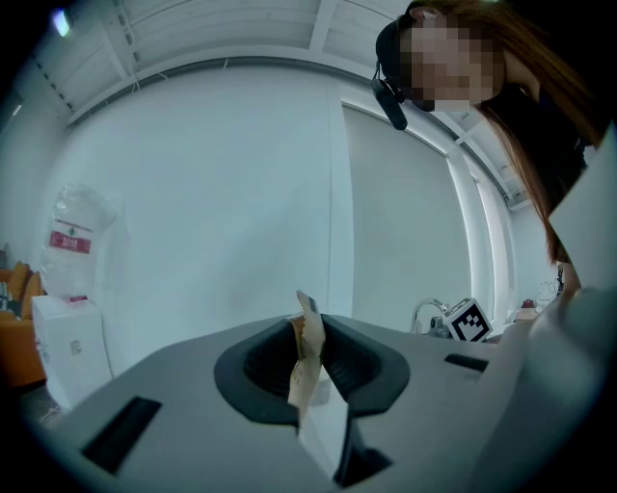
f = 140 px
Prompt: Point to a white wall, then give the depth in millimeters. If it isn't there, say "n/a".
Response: (x=193, y=221), 446mm

